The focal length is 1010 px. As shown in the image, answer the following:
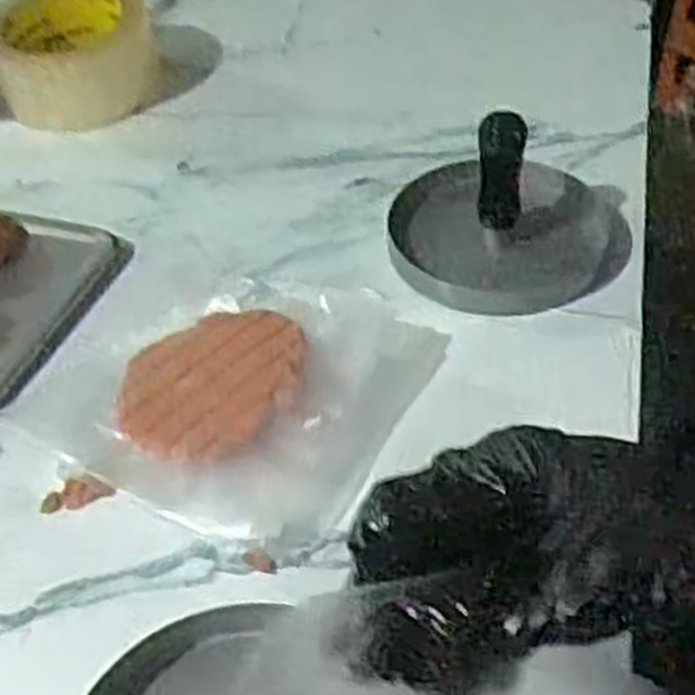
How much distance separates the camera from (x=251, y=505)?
0.390 m

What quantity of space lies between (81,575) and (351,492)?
11.0 cm

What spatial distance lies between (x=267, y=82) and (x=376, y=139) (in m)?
0.078

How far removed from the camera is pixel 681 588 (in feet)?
0.809

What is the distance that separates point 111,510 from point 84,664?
2.58 inches

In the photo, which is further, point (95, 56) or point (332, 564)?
point (95, 56)

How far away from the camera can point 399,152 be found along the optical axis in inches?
23.08

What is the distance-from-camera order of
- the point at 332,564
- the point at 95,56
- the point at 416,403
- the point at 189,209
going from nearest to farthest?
the point at 332,564 → the point at 416,403 → the point at 189,209 → the point at 95,56

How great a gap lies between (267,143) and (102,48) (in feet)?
0.459

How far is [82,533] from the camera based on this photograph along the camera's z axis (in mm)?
401

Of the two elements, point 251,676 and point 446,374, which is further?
point 446,374

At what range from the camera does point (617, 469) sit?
26.7cm

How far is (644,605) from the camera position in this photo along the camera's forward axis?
0.806 feet

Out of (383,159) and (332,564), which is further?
(383,159)

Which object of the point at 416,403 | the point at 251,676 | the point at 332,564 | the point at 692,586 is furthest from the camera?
the point at 416,403

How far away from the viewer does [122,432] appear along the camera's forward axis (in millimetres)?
417

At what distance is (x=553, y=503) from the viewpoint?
26.1 centimetres

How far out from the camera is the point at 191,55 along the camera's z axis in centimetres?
66.3

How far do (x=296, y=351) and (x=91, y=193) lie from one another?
19.3 centimetres

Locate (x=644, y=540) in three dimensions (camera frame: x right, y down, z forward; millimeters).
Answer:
(74, 48, 253)

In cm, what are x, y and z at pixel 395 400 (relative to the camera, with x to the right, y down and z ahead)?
(2.1, 2.3, 44.0)

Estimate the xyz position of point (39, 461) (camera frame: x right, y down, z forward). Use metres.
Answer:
(-0.130, 0.048, 0.425)

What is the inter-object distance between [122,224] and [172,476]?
0.197 meters
